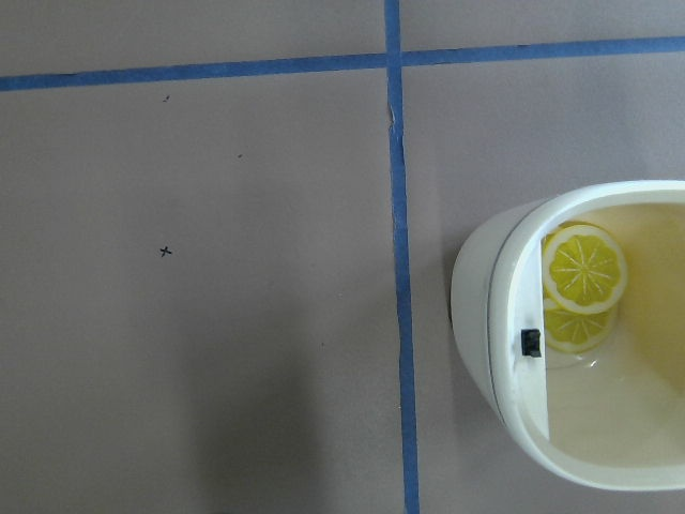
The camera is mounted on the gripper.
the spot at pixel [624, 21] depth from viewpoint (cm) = 33.9
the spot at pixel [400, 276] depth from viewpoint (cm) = 34.9
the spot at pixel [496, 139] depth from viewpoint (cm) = 34.4
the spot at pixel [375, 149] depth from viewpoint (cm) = 34.6
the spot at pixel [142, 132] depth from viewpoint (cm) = 35.0
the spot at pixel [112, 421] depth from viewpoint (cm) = 35.9
